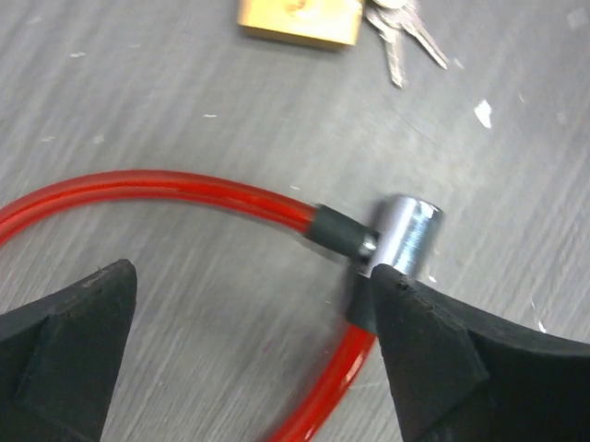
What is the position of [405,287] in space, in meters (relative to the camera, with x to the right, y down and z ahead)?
(0.031, 0.019, 0.118)

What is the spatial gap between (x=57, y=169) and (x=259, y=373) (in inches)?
5.37

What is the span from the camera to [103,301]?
0.11m

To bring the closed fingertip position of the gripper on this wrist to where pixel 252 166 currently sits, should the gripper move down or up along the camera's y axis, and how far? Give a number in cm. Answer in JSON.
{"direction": "up", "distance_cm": 4.5}

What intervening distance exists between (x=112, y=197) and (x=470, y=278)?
0.17 m

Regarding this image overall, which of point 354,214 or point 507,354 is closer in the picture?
point 507,354

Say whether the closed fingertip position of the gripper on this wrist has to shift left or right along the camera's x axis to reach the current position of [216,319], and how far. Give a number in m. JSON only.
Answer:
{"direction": "left", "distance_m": 0.021}

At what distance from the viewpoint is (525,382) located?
0.07 meters

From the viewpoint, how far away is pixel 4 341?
6.9 centimetres

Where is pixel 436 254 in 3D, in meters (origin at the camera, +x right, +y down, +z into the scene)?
(0.066, 0.016, 0.194)

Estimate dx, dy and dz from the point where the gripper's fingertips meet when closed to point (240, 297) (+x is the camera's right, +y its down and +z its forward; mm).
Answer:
(-10, 17, 37)

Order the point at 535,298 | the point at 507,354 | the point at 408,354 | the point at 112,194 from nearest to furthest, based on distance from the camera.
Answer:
the point at 507,354
the point at 408,354
the point at 112,194
the point at 535,298

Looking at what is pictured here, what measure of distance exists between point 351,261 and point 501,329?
0.10 metres

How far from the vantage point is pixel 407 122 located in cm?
19.4

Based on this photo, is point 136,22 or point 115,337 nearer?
point 115,337

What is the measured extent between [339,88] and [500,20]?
84 mm

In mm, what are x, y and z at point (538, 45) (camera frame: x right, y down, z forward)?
(116, -84, 201)

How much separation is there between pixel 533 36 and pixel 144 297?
0.734ft

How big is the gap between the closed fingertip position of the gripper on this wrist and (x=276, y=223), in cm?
4.4

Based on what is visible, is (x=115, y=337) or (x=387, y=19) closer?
(x=115, y=337)

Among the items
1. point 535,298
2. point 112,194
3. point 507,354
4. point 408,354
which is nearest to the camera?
point 507,354

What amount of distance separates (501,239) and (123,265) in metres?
0.17

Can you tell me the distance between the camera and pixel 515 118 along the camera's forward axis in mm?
199

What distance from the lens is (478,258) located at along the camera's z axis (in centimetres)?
19.6

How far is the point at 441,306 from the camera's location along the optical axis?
0.333ft

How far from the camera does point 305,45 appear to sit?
0.19m

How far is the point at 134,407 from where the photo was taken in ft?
0.59
